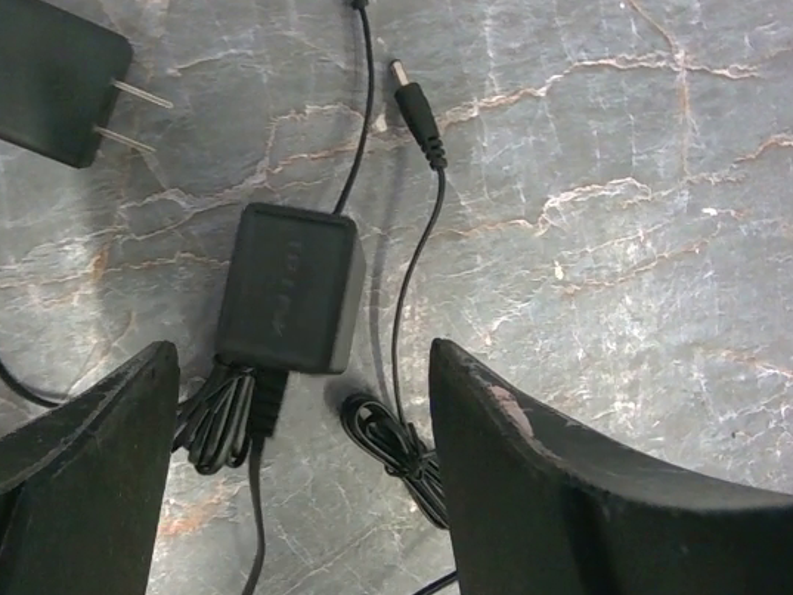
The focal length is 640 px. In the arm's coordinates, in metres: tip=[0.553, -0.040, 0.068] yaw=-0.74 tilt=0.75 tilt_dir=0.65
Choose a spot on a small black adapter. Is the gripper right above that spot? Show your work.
Small black adapter: pixel (290, 287)
Where the gripper would land: (293, 339)
Gap right in the picture ≈ -0.001 m
Gap up in the picture ≈ 0.013 m
Picture right, in the arm's axes = (cos(yaw), sin(yaw)) = (cos(-0.74), sin(-0.74)) = (0.738, -0.674)
Picture up, in the arm's axes = (-sin(yaw), cos(yaw)) = (0.674, 0.738)
Move = gap right × picture right + gap up × picture up = -0.001 × (0.738, -0.674) + 0.013 × (0.674, 0.738) = (0.008, 0.010) m
New position = tip + move = (0.553, -0.040) + (0.008, 0.010) = (0.561, -0.030) m
Length of the move = √(0.008² + 0.010²) = 0.013 m
Lined up (within 0.02 m)? 0.013 < 0.02, so yes
